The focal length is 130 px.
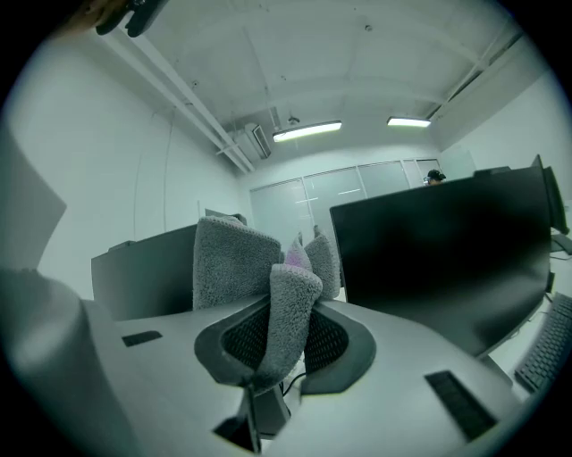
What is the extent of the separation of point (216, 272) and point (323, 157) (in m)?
3.12

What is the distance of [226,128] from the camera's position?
2.22 meters

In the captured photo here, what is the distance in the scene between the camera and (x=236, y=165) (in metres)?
2.93

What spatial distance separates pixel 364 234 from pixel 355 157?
10.531 feet

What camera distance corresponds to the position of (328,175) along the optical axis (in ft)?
8.64

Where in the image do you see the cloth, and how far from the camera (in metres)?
(233, 263), 0.093 metres

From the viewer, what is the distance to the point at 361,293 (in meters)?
0.12

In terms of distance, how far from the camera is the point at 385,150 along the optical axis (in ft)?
8.07

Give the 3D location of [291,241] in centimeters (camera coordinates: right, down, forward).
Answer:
(9.7, 27.1, 266.7)

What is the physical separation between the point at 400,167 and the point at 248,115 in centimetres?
345.7

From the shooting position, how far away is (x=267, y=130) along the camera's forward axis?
103.22 inches

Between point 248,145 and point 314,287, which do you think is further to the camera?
point 248,145

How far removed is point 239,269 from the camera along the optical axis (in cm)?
9.5

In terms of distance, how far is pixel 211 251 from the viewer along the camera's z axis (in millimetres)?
88

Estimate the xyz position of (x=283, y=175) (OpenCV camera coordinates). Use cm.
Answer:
(-6.7, -112.3, 276.8)

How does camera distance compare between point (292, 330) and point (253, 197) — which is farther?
point (253, 197)

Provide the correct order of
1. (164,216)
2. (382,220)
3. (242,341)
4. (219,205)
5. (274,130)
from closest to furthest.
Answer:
(242,341)
(382,220)
(164,216)
(219,205)
(274,130)

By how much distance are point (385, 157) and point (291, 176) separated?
221.6 centimetres
